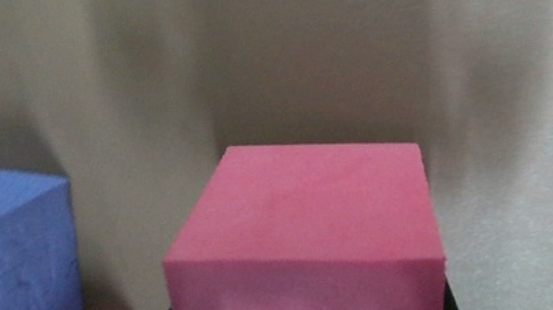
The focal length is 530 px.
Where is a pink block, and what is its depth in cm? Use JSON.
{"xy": [304, 265], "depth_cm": 11.0}
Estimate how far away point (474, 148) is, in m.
0.170
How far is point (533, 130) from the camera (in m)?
0.165
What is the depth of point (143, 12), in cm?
17.6
